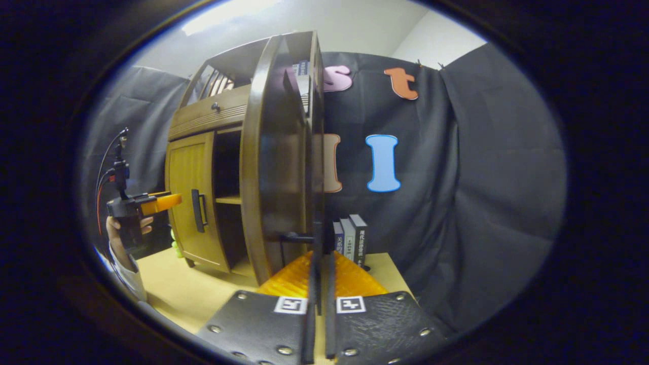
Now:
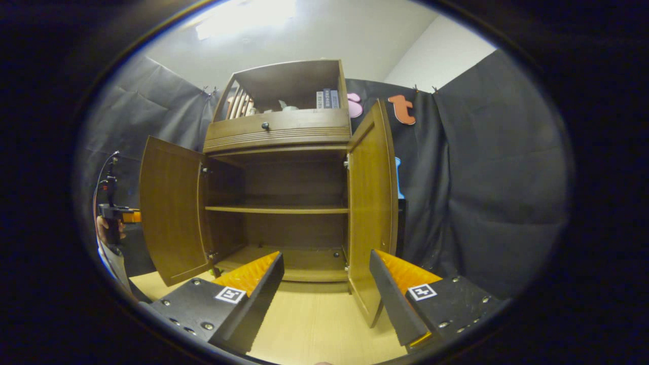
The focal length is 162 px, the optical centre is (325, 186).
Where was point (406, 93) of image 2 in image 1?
[407, 66]
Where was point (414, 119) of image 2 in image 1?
[416, 94]
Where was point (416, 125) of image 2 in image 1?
[418, 101]
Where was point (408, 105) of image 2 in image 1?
[409, 79]
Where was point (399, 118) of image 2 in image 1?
[397, 92]
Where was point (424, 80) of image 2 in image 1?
[431, 56]
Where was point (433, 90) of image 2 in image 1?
[439, 66]
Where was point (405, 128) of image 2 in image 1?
[405, 103]
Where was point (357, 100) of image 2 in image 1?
[346, 72]
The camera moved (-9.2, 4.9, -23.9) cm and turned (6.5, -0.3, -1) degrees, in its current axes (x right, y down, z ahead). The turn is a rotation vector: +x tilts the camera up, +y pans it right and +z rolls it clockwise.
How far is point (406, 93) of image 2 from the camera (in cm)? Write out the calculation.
Same point in image 1: (407, 66)
Lens distortion: too large to triangulate
Depth ≈ 111.7 cm
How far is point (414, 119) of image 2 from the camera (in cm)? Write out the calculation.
Same point in image 1: (416, 94)
Lens distortion: too large to triangulate
Depth ≈ 107.7 cm
